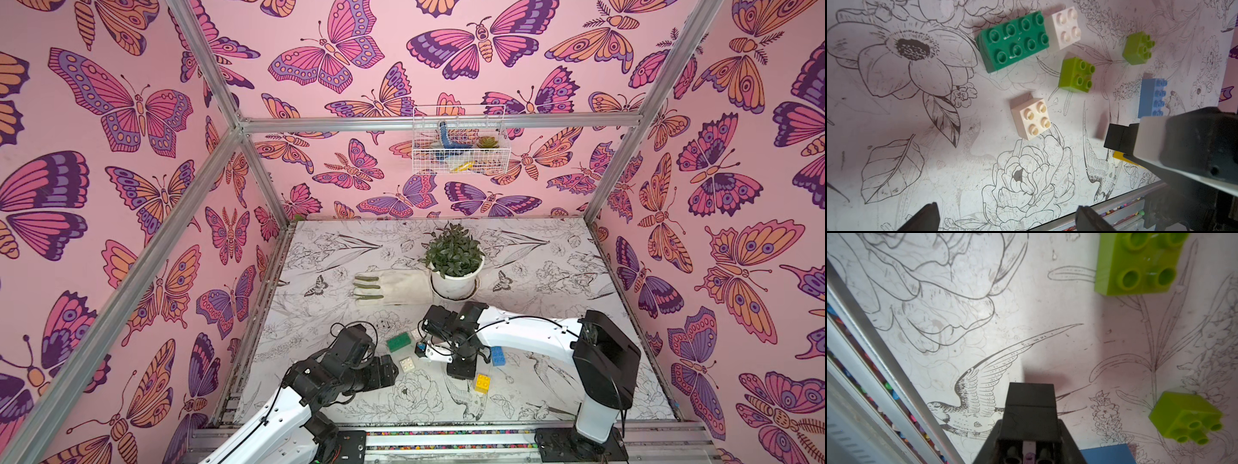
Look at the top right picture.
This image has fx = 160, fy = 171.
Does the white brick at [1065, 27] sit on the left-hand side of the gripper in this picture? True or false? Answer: false
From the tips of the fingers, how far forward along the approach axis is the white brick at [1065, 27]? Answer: The white brick at [1065, 27]: 12.5 centimeters.
